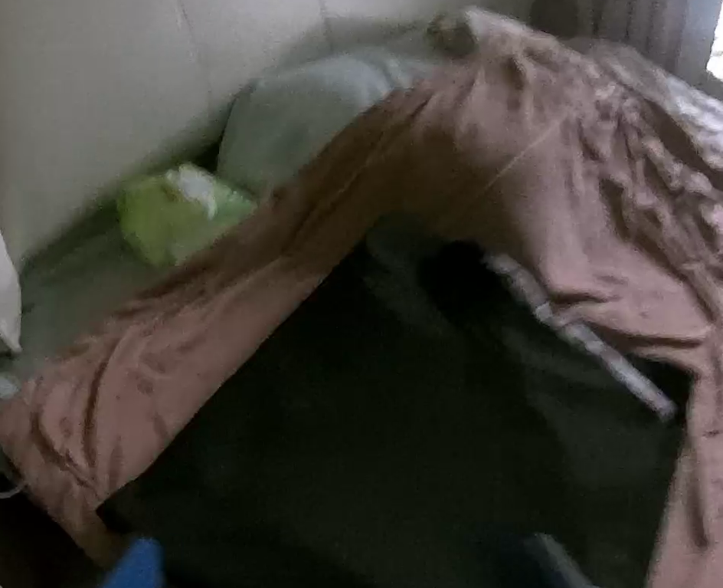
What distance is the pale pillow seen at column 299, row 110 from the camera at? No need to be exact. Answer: 47 centimetres
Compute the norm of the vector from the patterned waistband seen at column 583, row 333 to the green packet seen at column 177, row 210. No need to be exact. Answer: 34 centimetres
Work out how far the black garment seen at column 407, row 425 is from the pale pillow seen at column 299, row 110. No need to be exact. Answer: 36 centimetres
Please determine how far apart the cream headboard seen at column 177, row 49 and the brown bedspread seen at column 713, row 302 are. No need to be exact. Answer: 63 centimetres
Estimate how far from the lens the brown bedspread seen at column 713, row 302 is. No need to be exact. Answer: 43 centimetres
